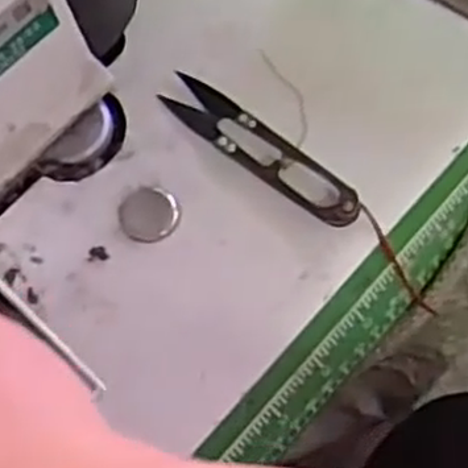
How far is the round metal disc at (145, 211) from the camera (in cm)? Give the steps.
Opposite edges: (118, 215), (180, 215)
True size ≈ 2.6 cm
Size in the image = 180 - 118 = 62 px
Focal length ≈ 920 px
Distance = focal length × true size / size in the image = 920 × 2.6 / 62 = 38.6 cm
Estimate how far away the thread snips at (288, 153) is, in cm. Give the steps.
Opposite edges: (177, 75), (362, 208)
True size ≈ 9.6 cm
Size in the image = √((362 - 177)² + (208 - 75)²) = 228 px
Distance = focal length × true size / size in the image = 920 × 9.6 / 228 = 38.7 cm
